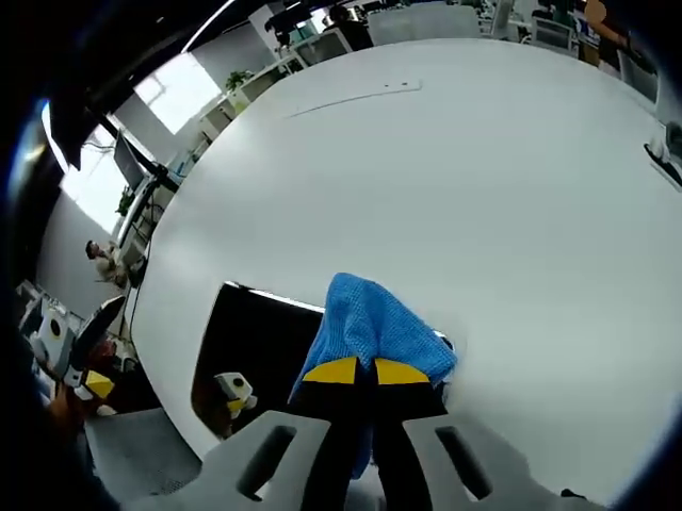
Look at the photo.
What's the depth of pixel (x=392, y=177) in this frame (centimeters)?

It's roughly 19.6 centimeters from the lens.

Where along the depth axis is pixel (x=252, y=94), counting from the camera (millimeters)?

Approximately 2663 millimeters.

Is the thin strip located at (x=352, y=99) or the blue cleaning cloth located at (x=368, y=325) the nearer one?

It looks like the blue cleaning cloth is nearer.

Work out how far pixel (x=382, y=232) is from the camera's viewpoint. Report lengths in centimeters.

The camera is 17.2 centimeters from pixel (x=382, y=232).

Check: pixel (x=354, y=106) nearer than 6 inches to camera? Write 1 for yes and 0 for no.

0

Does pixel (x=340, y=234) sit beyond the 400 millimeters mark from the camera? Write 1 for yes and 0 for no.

0

